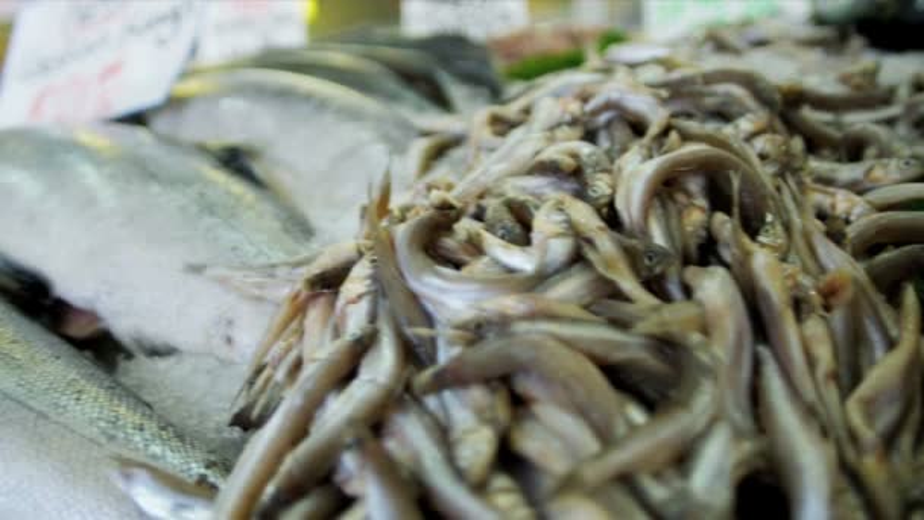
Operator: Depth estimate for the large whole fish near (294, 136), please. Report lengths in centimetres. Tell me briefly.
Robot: The large whole fish near (294, 136) is at a depth of 110.9 centimetres.
